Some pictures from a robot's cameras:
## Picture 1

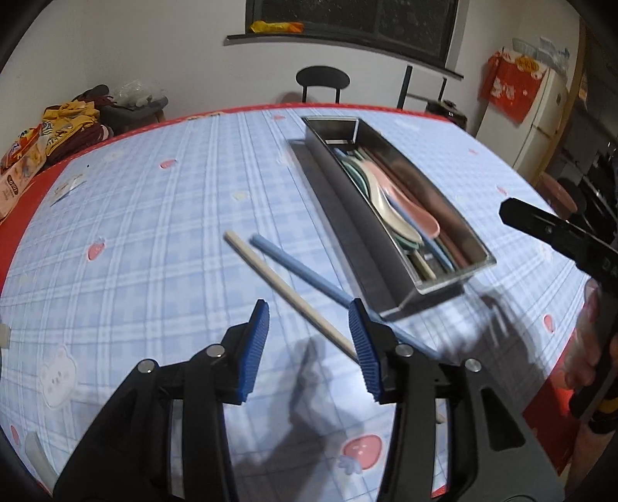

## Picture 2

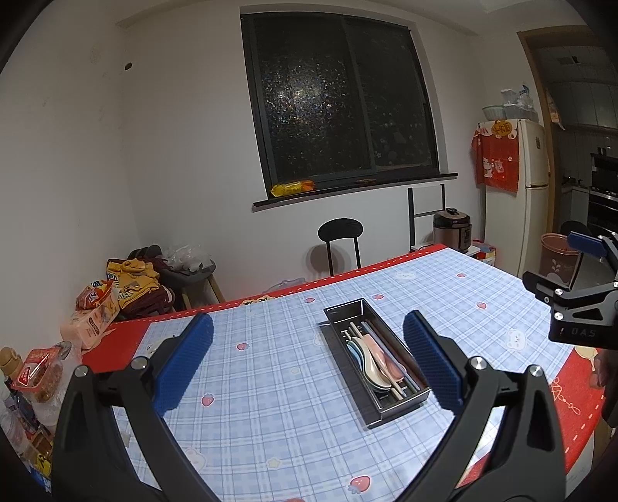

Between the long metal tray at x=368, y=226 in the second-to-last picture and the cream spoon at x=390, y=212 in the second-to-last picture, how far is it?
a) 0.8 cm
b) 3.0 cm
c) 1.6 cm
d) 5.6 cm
b

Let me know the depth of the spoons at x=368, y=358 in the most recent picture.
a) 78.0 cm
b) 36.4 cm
b

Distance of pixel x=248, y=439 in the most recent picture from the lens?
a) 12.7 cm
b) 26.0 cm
b

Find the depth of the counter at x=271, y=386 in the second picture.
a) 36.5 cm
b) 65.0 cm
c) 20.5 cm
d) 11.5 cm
a

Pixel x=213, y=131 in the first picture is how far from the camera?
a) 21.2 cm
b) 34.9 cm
b

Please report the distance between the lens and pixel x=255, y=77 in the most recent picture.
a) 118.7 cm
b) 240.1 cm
a

